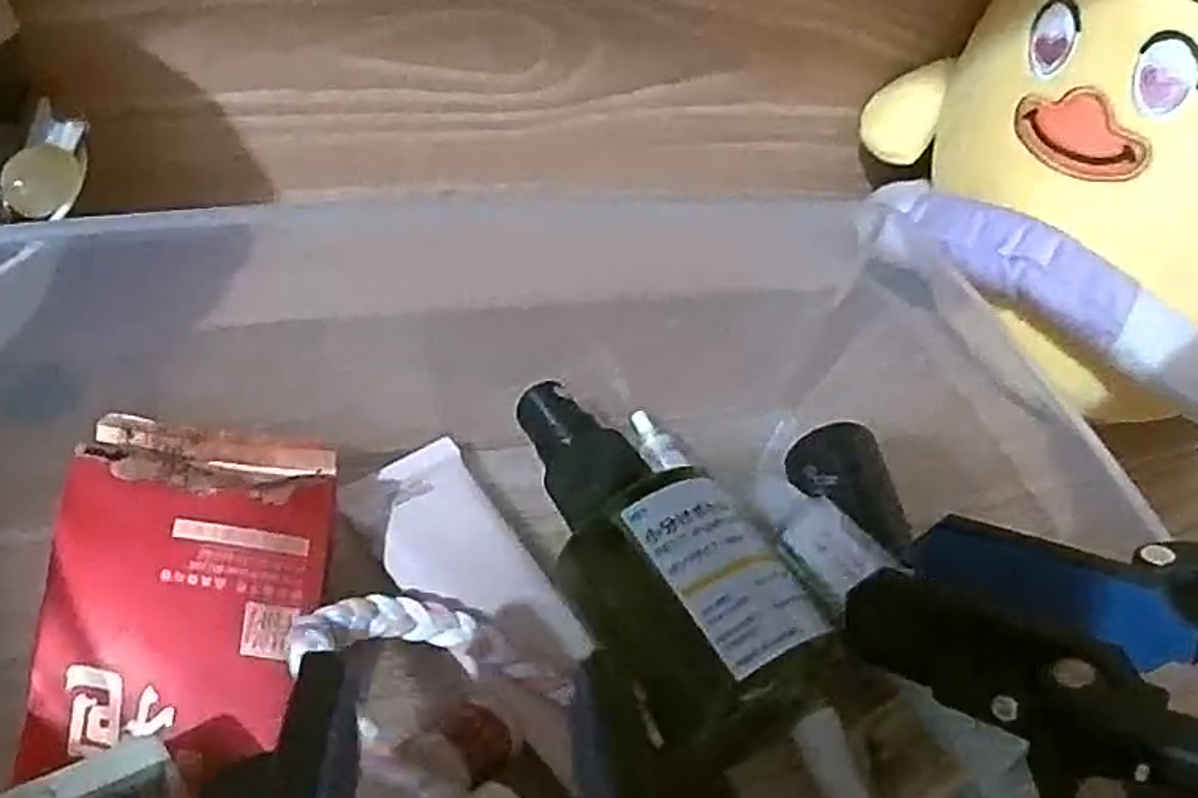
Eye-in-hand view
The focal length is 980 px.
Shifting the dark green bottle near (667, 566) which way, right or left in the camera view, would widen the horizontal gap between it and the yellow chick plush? Left.
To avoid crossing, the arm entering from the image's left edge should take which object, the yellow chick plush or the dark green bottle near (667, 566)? The dark green bottle.
